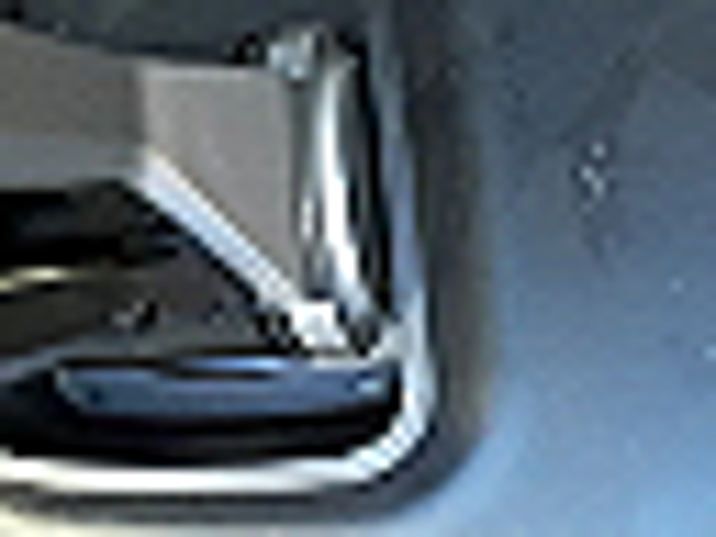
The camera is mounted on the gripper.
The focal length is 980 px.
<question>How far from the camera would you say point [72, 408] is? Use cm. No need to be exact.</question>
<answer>44cm</answer>
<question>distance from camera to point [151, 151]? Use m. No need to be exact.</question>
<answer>0.24m</answer>
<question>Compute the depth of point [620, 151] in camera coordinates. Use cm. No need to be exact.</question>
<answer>39cm</answer>
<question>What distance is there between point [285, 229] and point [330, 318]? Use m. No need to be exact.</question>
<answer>0.05m</answer>
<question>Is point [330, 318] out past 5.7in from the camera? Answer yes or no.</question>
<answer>Yes</answer>
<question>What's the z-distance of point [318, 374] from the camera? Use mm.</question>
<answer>419mm</answer>
